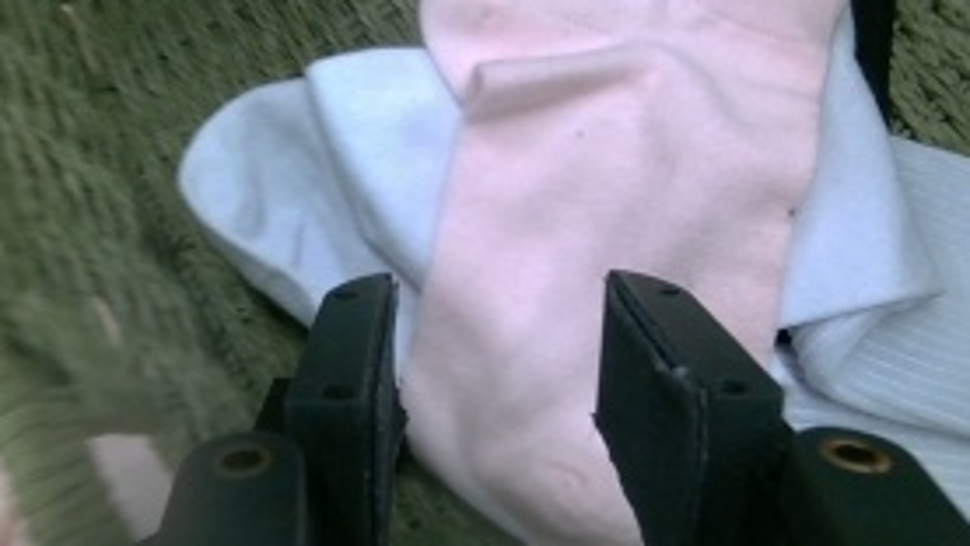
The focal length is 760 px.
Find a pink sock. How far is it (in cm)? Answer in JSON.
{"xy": [628, 40], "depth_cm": 17.5}
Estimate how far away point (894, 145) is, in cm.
18.9
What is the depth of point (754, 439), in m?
0.073
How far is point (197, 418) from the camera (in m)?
0.151
